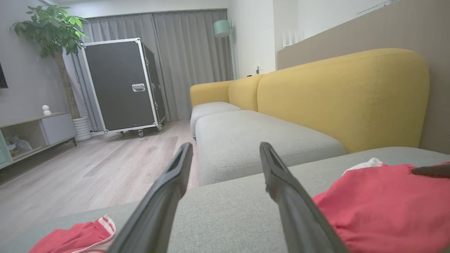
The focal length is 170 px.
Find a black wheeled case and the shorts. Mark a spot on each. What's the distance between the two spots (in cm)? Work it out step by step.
Black wheeled case: pixel (121, 84), depth ≈ 222.1 cm
Shorts: pixel (379, 203), depth ≈ 21.1 cm
Offset in the image plane ≈ 172.0 cm
Depth offset = 222.1 - 21.1 = 201.0 cm
Total distance = √(offset in the image plane² + depth offset²) = √(172.0² + 201.0²) = 264.5 cm
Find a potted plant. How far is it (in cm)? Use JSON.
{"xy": [52, 32], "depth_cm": 209.9}
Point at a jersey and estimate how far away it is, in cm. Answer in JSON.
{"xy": [81, 235], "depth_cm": 23.2}
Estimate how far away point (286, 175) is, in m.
0.079
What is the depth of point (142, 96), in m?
2.314
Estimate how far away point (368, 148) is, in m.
0.638
